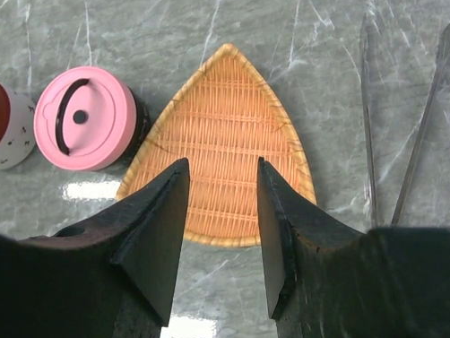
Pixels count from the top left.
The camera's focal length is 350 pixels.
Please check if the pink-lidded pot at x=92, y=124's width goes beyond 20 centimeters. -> no
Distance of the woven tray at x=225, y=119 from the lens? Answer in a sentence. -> The depth of the woven tray at x=225, y=119 is 43.8 centimeters.
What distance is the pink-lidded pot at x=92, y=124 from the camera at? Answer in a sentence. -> The pink-lidded pot at x=92, y=124 appears at a camera distance of 40.0 centimeters.
